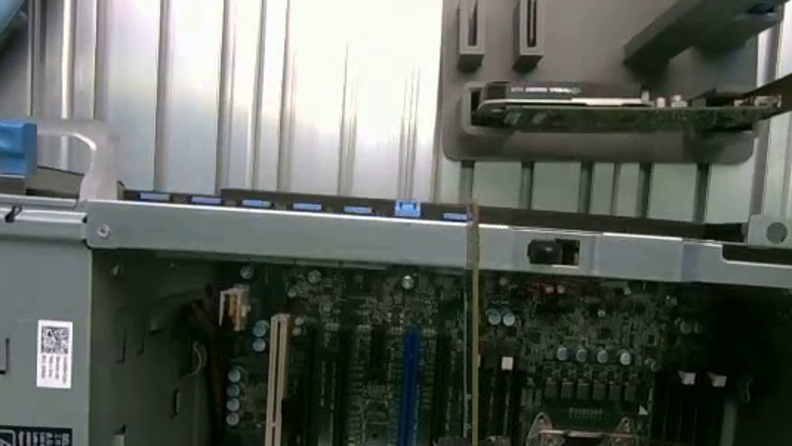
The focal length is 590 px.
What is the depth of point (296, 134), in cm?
37.5
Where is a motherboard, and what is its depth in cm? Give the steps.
Location: (348, 359)
Edge pixels: (224, 397), (666, 397)
Size in pixels = 666 - 224 = 442 px
Physical size ~ 28.3 cm
Distance = focal length * physical size / size in pixels = 590 * 28.3 / 442 = 37.8 cm
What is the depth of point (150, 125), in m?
0.371
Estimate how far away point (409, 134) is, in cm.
37.8
